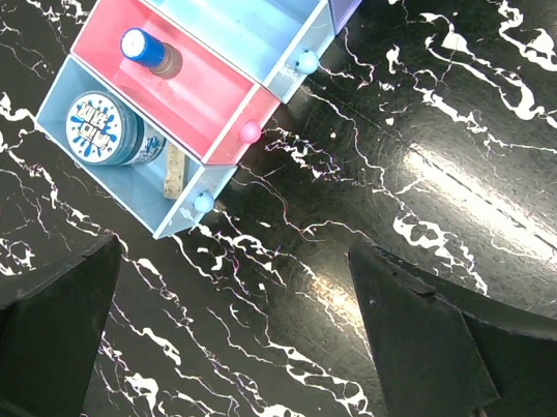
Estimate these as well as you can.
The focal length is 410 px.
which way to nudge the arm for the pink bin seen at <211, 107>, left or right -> Left
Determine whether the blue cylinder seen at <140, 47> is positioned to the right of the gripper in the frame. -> Nope
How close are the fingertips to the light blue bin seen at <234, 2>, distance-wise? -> About 303 mm
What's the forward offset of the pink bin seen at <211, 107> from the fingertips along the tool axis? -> About 233 mm
